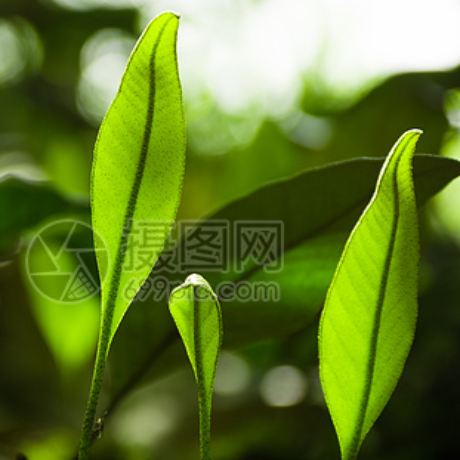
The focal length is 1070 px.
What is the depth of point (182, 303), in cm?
15.8
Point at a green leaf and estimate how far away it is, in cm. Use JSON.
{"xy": [203, 361], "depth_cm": 16.5}
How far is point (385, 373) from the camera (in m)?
0.169
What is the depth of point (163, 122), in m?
0.160
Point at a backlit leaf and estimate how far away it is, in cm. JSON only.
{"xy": [139, 167], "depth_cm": 16.3}
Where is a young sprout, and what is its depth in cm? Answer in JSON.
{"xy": [367, 330], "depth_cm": 16.7}
